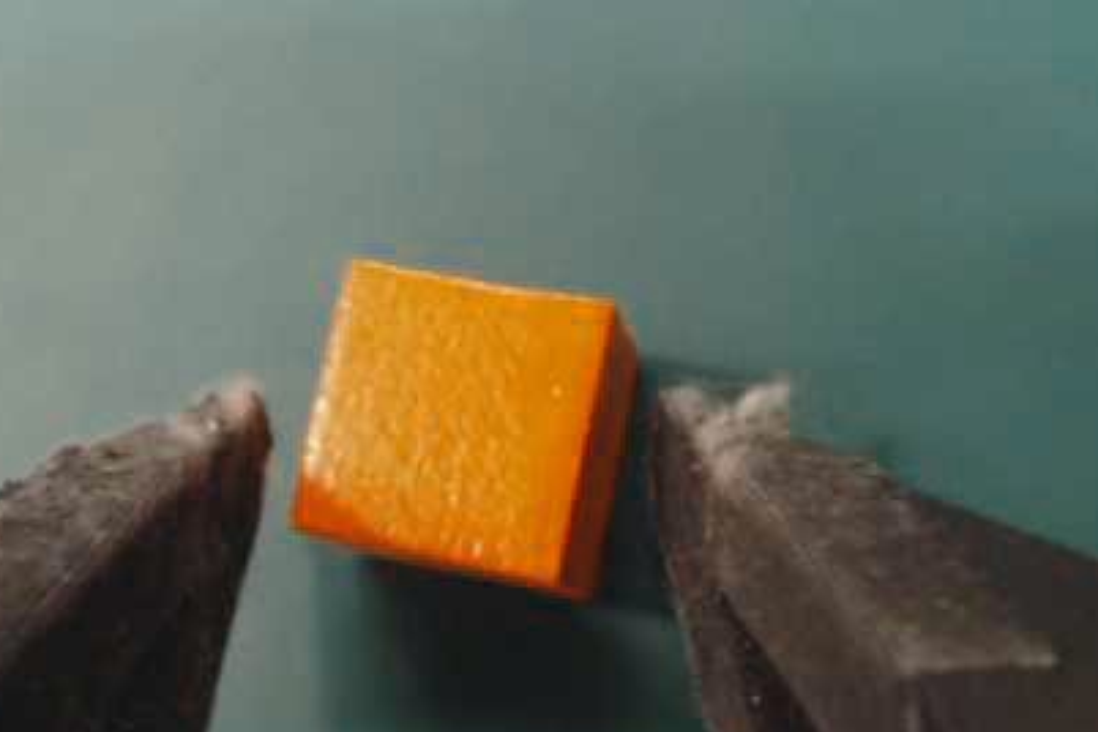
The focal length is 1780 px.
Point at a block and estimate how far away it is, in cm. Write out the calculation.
Pixel: (465, 427)
Edges: (441, 570), (498, 286)
Span in pixels = sqrt((498 - 441)**2 + (570 - 286)**2) = 290 px
Actual span ~ 2.2 cm
Distance from the camera = focal length * actual span / span in pixels = 1780 * 2.2 / 290 = 13.5 cm
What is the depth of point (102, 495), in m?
0.107
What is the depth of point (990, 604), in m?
0.085
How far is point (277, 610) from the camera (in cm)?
16.6
